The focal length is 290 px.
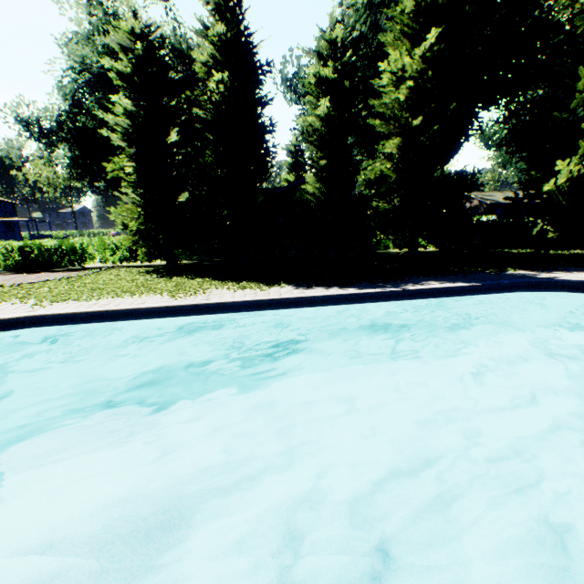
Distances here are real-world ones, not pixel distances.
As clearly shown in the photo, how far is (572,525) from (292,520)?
4254 mm

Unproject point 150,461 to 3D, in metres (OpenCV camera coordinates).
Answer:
(-3.11, 3.72, 6.41)

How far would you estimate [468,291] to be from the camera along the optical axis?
9.90m

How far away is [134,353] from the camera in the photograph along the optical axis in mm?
8812

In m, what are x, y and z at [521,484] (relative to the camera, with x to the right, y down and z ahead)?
(4.02, 3.36, 5.11)

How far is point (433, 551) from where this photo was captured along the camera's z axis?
423 cm

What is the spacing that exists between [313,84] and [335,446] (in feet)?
54.8

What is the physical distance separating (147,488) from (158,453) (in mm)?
945

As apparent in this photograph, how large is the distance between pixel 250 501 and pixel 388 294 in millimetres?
6847

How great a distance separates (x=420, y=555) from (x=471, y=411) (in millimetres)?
3863

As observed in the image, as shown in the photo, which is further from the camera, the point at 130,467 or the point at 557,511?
the point at 130,467

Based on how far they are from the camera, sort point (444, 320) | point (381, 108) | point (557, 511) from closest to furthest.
point (557, 511) → point (444, 320) → point (381, 108)

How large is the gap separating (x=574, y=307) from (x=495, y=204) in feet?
171

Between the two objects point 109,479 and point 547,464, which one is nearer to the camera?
point 547,464

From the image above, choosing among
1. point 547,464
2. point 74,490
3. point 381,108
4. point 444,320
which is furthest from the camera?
point 381,108

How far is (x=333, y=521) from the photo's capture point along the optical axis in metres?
4.78

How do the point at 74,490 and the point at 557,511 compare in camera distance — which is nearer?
the point at 557,511

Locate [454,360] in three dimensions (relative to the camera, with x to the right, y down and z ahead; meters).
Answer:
(5.22, 2.21, 9.36)

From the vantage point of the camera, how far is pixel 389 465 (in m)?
5.73

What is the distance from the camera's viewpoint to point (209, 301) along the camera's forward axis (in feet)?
29.0

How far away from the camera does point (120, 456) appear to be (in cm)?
662

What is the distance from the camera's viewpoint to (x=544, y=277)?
10.6 meters

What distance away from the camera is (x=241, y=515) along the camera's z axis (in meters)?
5.03
